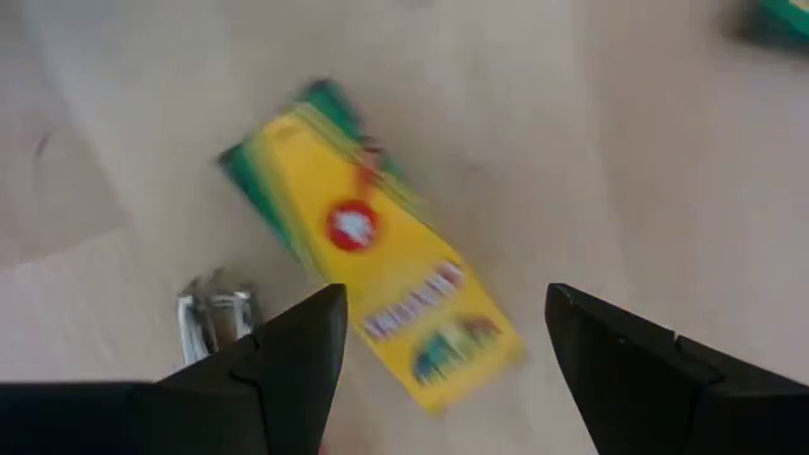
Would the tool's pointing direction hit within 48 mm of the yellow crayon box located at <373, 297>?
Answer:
Yes
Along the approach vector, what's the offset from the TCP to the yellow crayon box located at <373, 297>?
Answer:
0.8 cm.
